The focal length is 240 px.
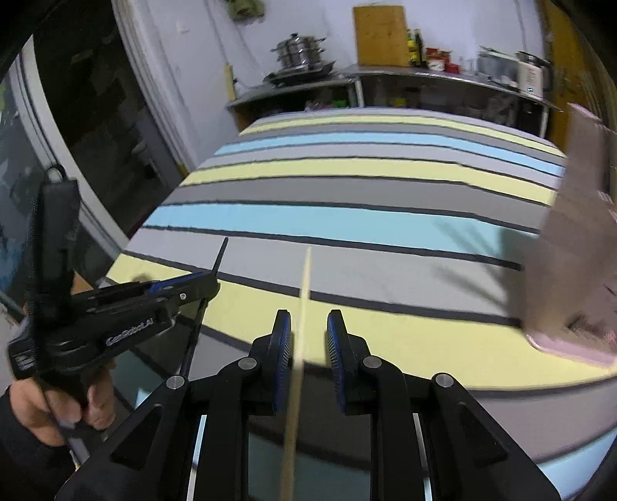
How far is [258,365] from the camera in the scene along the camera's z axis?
7.6 cm

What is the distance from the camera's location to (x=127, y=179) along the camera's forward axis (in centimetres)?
240.0

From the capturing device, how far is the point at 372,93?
111.0cm

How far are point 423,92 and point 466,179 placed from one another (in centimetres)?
130.4

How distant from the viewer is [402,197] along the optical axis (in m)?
0.22

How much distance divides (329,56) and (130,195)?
2895mm

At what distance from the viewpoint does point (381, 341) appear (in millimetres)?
140

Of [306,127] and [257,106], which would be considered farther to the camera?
[257,106]

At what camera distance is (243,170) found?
344 mm

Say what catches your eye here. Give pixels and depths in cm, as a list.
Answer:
- pale chopstick (302,308): 16.9 cm

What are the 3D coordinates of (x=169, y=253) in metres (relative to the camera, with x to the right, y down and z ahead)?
(-0.165, -0.006, 0.252)

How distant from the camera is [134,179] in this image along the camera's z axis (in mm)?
2490

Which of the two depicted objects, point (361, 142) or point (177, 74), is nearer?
point (361, 142)

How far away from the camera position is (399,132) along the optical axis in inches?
12.91

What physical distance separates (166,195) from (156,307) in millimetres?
2417

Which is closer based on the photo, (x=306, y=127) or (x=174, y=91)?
(x=306, y=127)

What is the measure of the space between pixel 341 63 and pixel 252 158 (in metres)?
1.37

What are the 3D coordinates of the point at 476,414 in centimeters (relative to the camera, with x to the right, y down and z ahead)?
(5.1, 4.7, 4.5)
